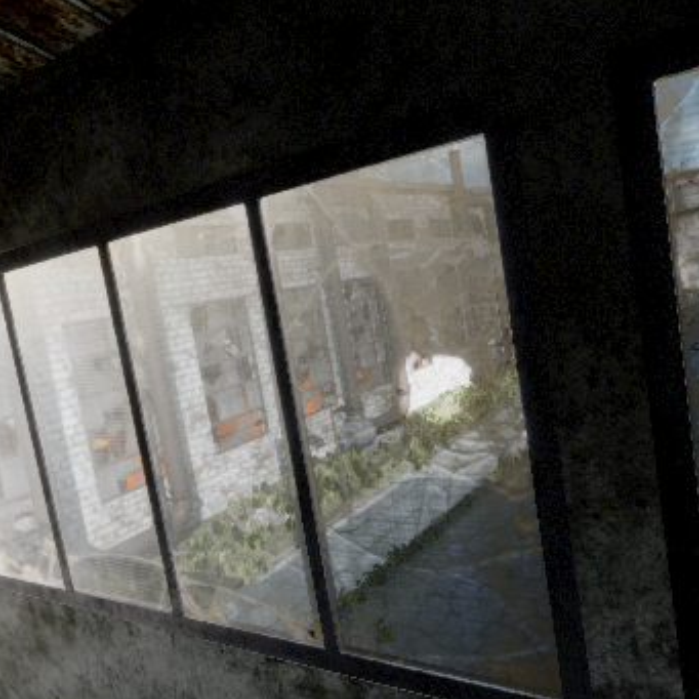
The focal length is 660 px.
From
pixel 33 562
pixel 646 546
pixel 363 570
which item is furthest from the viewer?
pixel 33 562

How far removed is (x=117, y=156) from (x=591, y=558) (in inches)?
72.4

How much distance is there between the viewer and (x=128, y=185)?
7.05 feet

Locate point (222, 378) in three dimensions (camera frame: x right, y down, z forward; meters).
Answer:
(-8.09, 1.85, 41.29)

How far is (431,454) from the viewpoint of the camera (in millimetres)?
23791

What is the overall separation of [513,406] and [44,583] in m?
28.4

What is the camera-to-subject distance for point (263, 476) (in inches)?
926

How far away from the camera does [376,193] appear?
104 ft

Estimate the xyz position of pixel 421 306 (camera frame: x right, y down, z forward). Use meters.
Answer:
(3.84, -2.31, 35.73)

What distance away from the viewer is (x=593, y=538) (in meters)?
1.49

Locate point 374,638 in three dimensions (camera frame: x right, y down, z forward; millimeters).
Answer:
(451, 5512, 12412)

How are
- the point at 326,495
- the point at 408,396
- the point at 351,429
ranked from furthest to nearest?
the point at 408,396 → the point at 351,429 → the point at 326,495

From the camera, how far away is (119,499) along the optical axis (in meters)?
18.6

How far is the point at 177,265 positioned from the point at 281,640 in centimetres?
2000

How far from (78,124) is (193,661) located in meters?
1.96

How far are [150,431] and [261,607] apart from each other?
1326cm

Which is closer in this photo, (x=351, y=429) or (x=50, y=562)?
(x=50, y=562)

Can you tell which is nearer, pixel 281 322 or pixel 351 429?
pixel 281 322

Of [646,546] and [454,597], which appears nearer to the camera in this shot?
[646,546]

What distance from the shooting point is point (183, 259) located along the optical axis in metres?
21.3

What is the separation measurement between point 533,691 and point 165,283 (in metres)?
20.1

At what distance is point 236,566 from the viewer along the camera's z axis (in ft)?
53.3

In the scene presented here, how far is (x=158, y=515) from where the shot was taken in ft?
7.80
